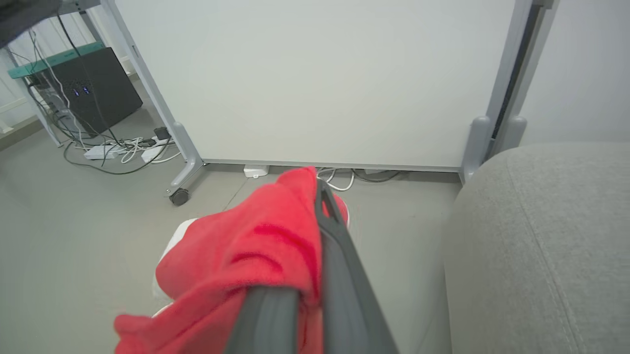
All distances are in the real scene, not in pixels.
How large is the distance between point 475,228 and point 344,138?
47.2 centimetres

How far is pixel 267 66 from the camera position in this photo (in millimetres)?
644

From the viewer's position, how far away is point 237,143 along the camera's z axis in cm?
85.7

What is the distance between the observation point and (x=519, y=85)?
0.519m

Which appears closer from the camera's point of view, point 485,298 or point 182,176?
point 485,298

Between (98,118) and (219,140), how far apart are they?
1.293 metres

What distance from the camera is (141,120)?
171.9cm

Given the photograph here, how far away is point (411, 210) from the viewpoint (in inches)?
27.65

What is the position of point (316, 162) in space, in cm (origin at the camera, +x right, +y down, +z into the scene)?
(1.1, -4.1, 81.5)

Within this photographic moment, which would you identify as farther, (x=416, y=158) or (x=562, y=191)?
(x=416, y=158)

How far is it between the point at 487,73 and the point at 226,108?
714mm

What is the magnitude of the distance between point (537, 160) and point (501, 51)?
1.081 ft

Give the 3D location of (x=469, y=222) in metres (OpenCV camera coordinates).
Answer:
(0.219, 0.068, 0.331)

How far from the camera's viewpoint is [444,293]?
511mm

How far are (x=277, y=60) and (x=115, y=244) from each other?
2.573ft

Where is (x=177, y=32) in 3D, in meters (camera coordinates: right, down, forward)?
(-0.374, -0.390, 0.645)

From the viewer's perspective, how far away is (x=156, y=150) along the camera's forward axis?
3.969 ft

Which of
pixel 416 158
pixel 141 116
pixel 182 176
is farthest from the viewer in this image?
pixel 141 116

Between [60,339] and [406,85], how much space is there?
1.063 m

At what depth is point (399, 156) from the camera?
721mm

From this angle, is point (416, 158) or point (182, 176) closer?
point (416, 158)

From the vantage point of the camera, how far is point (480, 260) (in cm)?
28.3

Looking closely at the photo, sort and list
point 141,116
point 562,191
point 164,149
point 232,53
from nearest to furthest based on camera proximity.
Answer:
point 562,191
point 232,53
point 164,149
point 141,116
